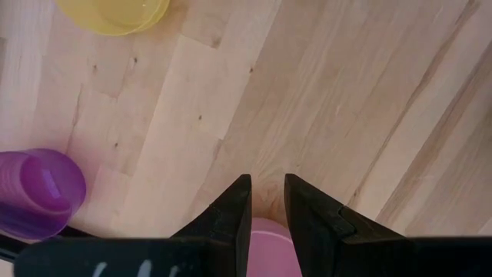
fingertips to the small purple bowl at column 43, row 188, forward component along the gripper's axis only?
19.2 cm
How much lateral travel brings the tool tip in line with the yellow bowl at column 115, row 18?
left 16.1 cm
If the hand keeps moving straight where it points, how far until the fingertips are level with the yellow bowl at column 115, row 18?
21.4 cm
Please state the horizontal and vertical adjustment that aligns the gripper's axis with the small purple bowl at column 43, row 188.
left 28.6 cm / down 11.7 cm
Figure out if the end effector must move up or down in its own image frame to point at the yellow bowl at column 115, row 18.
up
